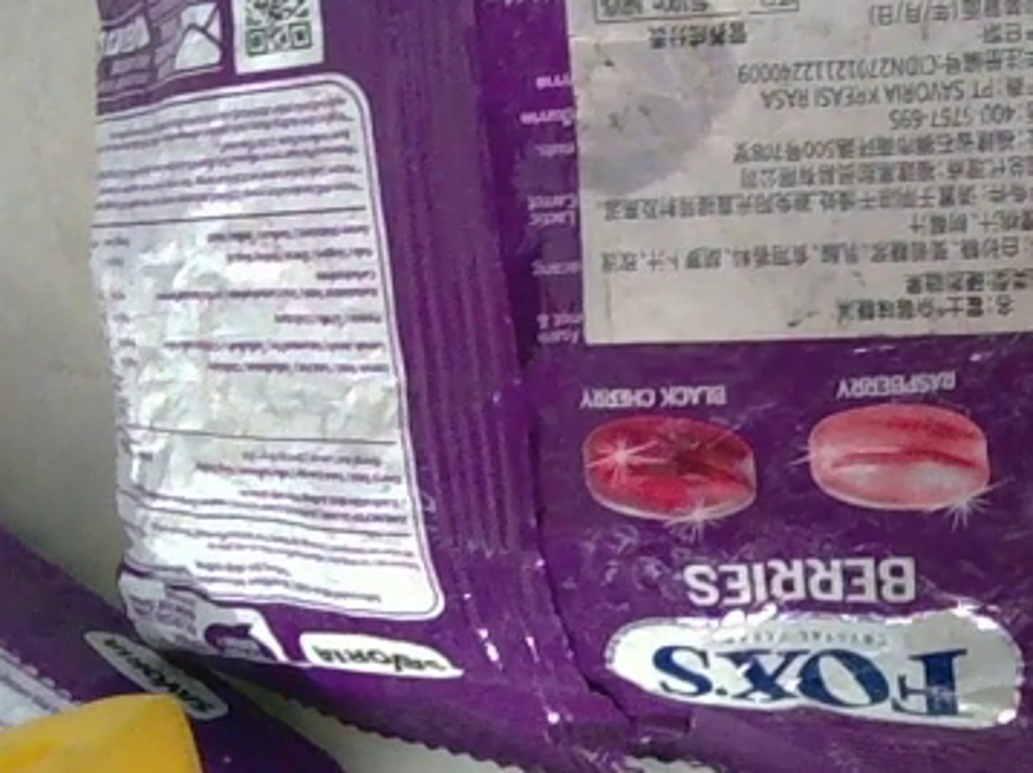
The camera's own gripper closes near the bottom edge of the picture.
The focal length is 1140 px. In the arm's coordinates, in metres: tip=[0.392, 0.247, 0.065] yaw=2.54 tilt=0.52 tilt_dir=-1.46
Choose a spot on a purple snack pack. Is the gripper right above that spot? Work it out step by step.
Purple snack pack: pixel (607, 50)
Where the gripper would land: (780, 641)
Error right in the picture: about -0.015 m
Error up in the picture: about 0.061 m
Picture right, in the arm's axes = (cos(yaw), sin(yaw)) = (cos(2.54), sin(2.54)) = (-0.824, 0.566)
Picture up, in the arm's axes = (-sin(yaw), cos(yaw)) = (-0.566, -0.824)
Move = error right * picture right + error up * picture up = -0.015 * (-0.824, 0.566) + 0.061 * (-0.566, -0.824) = (-0.022, -0.059) m
Goal = tip + move = (0.392, 0.247) + (-0.022, -0.059) = (0.370, 0.188) m
Length of the move = sqrt((-0.022)^2 + (-0.059)^2) = 0.063 m
Lined up (within 0.02 m)? 0.063 >= 0.02, so no
